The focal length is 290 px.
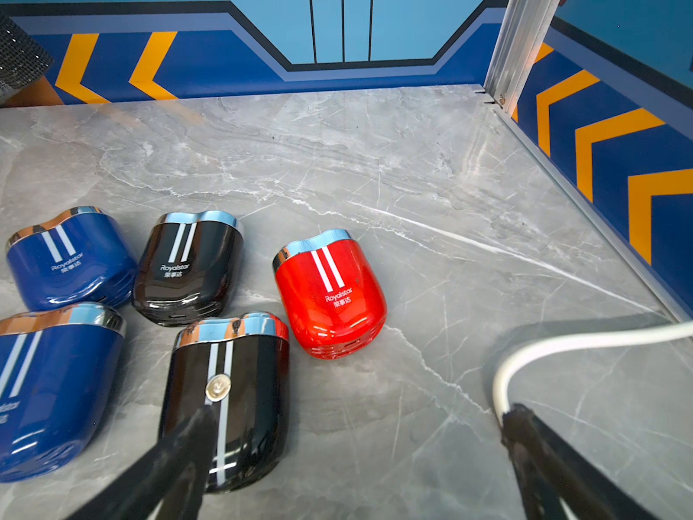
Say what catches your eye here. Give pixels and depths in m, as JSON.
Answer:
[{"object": "red shaver", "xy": [329, 292], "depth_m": 0.159}]

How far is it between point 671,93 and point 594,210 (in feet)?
0.368

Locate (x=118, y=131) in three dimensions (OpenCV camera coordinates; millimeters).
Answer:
(-237, -126, 314)

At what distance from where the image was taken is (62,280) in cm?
16.7

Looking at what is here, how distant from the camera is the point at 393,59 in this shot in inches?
15.47

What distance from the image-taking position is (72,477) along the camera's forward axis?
142 millimetres

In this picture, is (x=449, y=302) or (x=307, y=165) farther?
(x=307, y=165)

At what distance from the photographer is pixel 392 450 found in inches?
5.67

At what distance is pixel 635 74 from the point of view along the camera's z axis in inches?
9.92

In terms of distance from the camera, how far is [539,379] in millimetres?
161

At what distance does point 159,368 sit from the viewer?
0.558 feet

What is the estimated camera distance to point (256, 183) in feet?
0.863

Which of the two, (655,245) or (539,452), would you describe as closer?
(539,452)

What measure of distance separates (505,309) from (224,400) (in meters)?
0.170

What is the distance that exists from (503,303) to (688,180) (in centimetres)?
20.0

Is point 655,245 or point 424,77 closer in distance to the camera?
point 655,245

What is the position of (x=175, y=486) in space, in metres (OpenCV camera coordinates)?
(-0.045, 0.055, 0.080)
